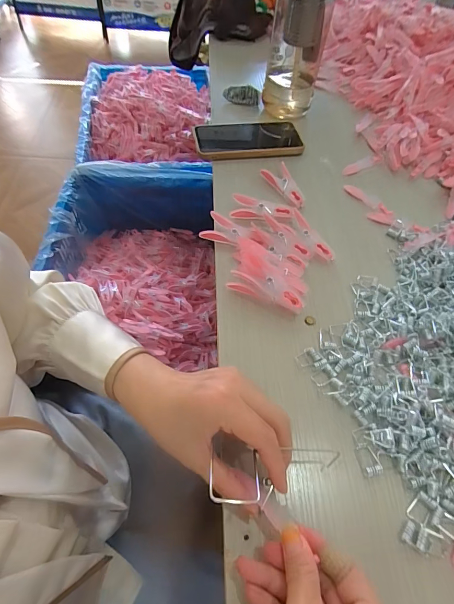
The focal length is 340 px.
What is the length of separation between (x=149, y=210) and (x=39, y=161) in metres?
0.906

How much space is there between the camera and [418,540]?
24.0cm

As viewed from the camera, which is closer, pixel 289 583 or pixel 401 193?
pixel 289 583

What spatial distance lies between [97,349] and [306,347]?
192mm

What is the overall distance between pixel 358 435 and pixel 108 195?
3.218 feet

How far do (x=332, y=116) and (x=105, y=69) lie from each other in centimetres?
109.9

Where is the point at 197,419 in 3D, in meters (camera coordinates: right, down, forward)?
(-0.020, 0.081, 0.233)

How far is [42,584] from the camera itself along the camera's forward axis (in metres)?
0.217

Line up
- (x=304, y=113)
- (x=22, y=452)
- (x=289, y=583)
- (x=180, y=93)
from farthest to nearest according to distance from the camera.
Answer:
(x=180, y=93) > (x=304, y=113) > (x=22, y=452) > (x=289, y=583)

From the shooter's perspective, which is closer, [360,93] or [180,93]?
[360,93]

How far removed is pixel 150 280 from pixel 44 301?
1.867 feet

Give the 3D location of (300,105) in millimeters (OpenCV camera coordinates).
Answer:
(116, -307, 544)

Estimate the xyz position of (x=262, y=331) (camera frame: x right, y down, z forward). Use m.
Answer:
(0.036, 0.030, 0.339)

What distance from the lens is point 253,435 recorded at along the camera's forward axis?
0.229m

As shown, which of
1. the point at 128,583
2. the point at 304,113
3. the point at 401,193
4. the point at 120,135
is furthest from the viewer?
the point at 120,135

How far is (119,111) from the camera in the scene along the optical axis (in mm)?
1157

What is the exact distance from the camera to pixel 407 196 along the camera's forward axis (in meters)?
0.461

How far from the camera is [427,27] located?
62.7cm

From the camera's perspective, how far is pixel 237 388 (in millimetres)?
246

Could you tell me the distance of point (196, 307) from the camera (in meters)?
0.899

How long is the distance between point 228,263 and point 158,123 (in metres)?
0.926

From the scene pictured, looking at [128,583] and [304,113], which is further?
[304,113]

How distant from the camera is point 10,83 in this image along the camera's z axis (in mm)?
2059
